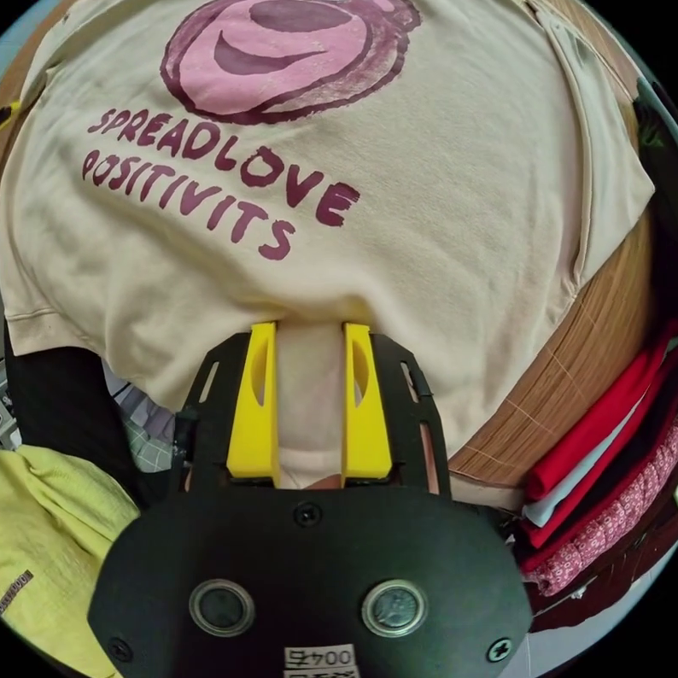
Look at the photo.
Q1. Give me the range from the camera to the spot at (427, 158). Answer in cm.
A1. 12 centimeters

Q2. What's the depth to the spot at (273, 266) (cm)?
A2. 13 centimeters

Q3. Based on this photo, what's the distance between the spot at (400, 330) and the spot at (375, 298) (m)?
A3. 0.03 meters

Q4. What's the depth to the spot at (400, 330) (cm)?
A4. 15 centimeters

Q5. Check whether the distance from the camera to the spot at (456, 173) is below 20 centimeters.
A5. yes

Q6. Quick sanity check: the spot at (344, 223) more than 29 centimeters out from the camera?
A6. no

